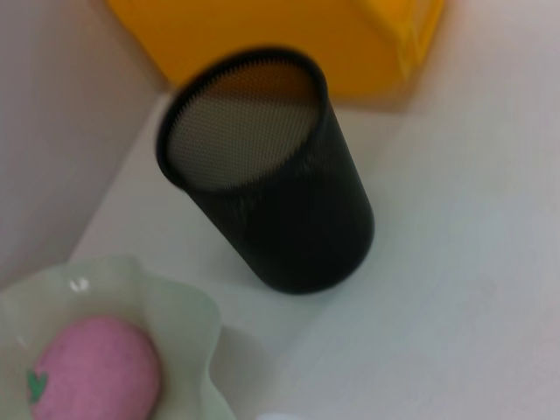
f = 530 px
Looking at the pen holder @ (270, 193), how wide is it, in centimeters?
7.4 cm
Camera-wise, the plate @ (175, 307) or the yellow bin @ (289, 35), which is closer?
the plate
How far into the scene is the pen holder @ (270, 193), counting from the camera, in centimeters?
21.7 cm
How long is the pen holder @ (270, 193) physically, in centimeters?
12.7 cm
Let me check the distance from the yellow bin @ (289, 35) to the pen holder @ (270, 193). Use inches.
5.4 in
